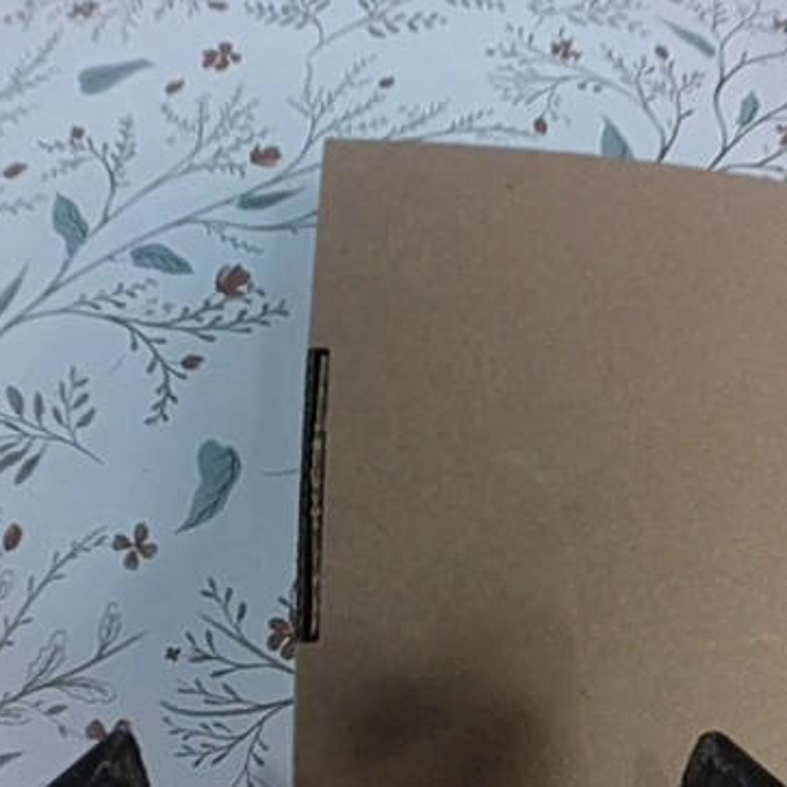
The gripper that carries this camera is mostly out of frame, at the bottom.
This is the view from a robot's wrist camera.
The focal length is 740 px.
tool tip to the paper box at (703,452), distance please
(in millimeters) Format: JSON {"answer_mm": 93}
